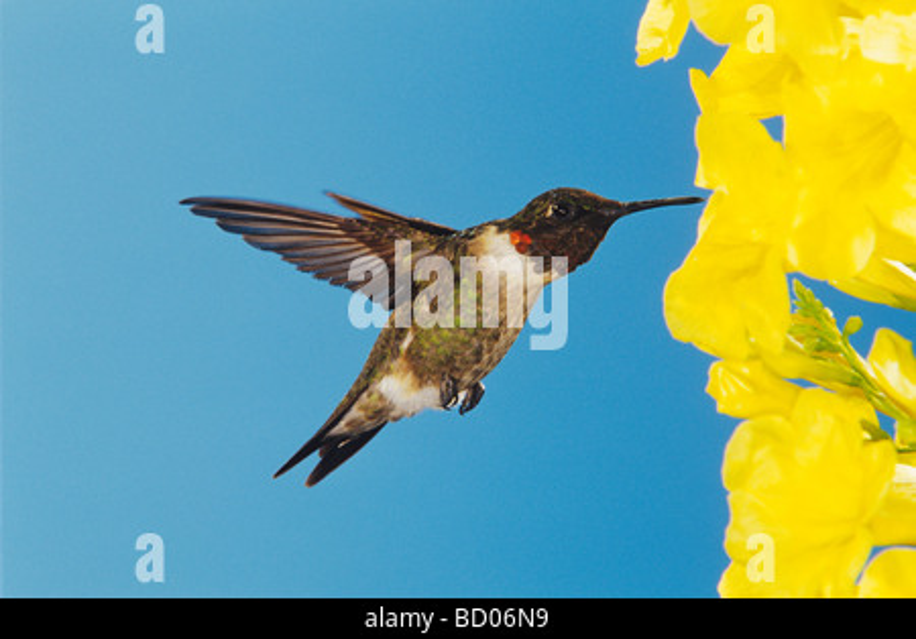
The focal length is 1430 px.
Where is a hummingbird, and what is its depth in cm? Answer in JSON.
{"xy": [422, 346], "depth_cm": 24.2}
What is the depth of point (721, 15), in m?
0.14
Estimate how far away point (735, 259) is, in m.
0.14
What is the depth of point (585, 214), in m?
0.23
